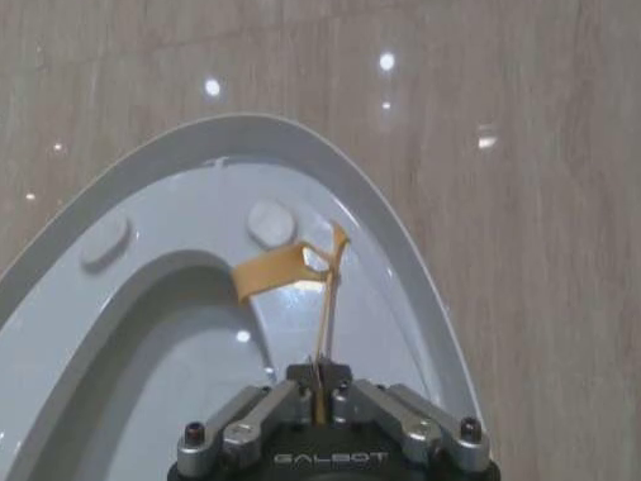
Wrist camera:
| closer to camera (the spot at pixel (0, 319) vs the spot at pixel (579, 434)) | the spot at pixel (0, 319) |
| deeper of the spot at pixel (525, 457) and the spot at pixel (196, 231) | the spot at pixel (525, 457) |
| the spot at pixel (523, 14) z distance from camera | 0.529 m |
| estimated depth of the spot at pixel (179, 198) | 0.286 m |
| range to the spot at pixel (274, 57) | 0.592 m |
